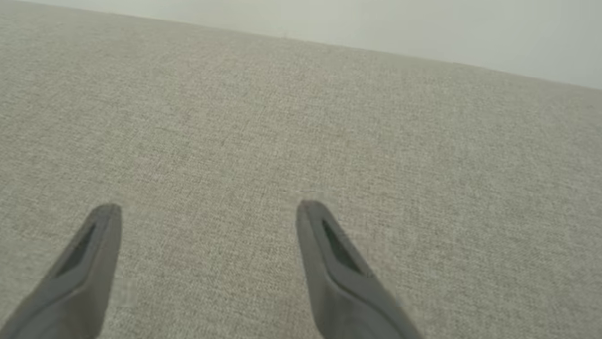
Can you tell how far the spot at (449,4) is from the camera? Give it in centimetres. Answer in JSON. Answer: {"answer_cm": 48.7}
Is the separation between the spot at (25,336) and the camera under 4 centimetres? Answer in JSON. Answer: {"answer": false}
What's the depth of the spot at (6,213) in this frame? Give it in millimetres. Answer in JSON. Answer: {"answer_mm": 157}
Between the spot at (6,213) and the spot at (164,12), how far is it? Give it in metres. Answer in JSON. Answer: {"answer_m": 0.434}
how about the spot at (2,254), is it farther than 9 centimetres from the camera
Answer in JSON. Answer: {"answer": true}
